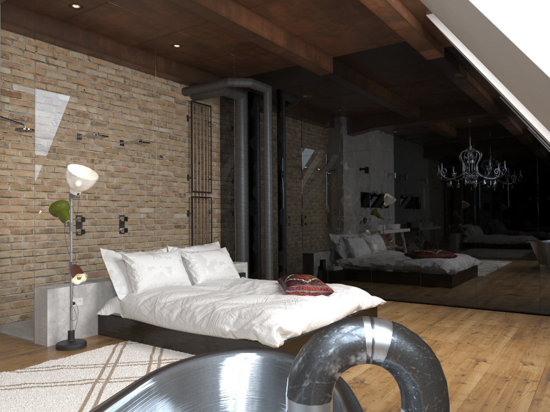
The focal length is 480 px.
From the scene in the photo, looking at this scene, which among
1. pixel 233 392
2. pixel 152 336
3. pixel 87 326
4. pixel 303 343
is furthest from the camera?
pixel 87 326

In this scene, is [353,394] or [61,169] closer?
[353,394]

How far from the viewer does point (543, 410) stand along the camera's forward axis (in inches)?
106

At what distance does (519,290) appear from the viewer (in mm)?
5371

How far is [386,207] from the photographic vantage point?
6274mm

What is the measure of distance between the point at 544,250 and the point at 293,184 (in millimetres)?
3377

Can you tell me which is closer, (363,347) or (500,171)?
(363,347)

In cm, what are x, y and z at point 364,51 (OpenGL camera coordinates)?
(122, 211, -648)

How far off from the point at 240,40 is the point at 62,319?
3908 mm

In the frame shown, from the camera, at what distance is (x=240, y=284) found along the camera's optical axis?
494 cm

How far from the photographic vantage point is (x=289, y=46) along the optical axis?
230 inches

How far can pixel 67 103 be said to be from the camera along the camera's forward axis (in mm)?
4552

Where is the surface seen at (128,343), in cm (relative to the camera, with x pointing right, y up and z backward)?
(-129, -121, -419)

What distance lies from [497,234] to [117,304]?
4.22m

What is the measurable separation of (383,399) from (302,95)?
5.04 metres

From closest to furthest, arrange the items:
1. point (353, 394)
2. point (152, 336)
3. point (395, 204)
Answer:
1. point (353, 394)
2. point (152, 336)
3. point (395, 204)

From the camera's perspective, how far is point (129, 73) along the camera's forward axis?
203 inches

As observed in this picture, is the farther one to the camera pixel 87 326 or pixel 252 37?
pixel 252 37

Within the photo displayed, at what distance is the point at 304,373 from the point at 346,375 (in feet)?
8.31

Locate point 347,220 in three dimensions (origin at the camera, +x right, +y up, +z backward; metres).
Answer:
(1.00, -0.20, -6.60)

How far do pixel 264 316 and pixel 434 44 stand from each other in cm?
387

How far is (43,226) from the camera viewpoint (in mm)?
4333

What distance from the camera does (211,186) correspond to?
6.19m
